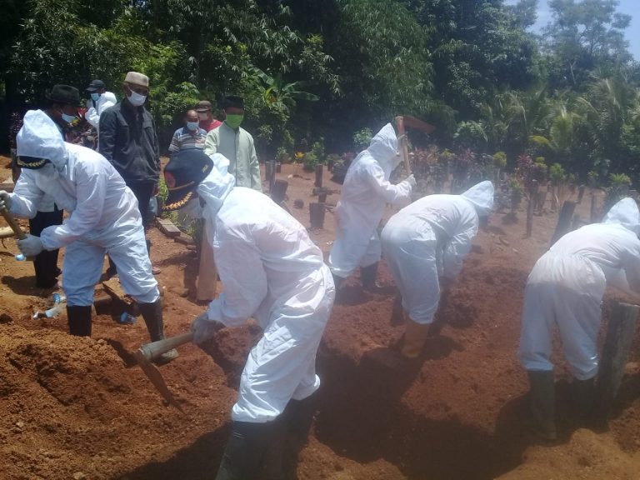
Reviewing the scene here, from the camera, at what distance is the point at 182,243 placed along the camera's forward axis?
6.82m

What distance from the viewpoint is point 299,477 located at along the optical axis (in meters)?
3.26

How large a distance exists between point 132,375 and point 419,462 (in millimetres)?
1990

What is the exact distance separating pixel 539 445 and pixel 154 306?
2.72 m

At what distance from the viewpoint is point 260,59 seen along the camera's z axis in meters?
14.5

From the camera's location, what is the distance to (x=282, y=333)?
2746 millimetres

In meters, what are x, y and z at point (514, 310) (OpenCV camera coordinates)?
(1.83, 0.66, 5.32)

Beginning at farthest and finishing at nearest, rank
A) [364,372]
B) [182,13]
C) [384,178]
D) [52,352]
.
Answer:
[182,13] > [384,178] > [364,372] > [52,352]

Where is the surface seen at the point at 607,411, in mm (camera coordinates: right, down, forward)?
(1926, 1149, 3799)

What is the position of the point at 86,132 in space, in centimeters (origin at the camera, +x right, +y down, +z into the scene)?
(-287, -131, 695)

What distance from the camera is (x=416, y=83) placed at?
17.1 metres

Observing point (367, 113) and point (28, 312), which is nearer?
point (28, 312)

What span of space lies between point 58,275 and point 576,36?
34.3m

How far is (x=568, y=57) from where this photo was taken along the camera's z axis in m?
26.8

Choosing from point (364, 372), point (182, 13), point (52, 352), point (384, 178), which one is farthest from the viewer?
point (182, 13)

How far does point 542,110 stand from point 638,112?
2784 mm

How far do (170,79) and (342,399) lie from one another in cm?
951

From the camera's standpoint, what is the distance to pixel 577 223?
8180 millimetres

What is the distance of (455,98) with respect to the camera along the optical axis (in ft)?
67.8

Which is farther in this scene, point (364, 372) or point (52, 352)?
point (364, 372)

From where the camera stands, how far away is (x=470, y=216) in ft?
14.6

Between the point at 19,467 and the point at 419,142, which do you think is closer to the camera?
the point at 19,467

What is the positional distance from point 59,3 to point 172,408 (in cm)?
935
